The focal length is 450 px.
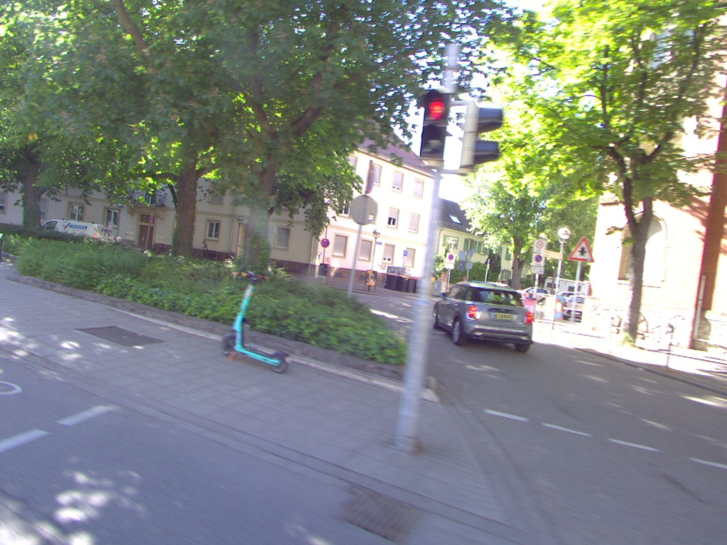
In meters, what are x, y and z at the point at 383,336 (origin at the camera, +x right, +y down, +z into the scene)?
(0.30, 0.93, 6.70)

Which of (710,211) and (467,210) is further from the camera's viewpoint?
(467,210)

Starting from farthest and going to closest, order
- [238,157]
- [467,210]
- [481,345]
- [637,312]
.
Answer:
1. [467,210]
2. [637,312]
3. [481,345]
4. [238,157]

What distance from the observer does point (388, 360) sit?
626cm

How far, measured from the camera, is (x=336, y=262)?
35.0 m

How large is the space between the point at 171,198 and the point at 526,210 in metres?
31.3

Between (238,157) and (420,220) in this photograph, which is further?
(420,220)

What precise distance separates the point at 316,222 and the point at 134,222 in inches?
770

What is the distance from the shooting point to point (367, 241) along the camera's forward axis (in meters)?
37.1

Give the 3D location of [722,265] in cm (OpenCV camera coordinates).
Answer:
(1156, -21, 1438)

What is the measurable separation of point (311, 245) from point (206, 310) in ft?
86.7

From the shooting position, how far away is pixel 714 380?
942cm

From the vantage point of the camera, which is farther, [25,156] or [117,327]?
[25,156]

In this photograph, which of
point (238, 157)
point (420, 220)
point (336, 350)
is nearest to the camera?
point (336, 350)

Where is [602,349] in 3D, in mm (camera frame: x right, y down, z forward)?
(6710, 2076, 12487)

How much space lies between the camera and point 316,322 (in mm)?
7061

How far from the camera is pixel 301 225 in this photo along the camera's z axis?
1363 inches

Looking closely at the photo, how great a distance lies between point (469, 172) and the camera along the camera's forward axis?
3919 millimetres

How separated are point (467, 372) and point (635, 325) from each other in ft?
29.6

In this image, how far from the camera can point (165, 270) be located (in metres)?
11.5

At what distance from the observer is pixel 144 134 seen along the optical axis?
24.1 ft

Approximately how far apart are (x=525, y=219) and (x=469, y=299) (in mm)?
34719

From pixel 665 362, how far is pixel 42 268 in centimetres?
1533
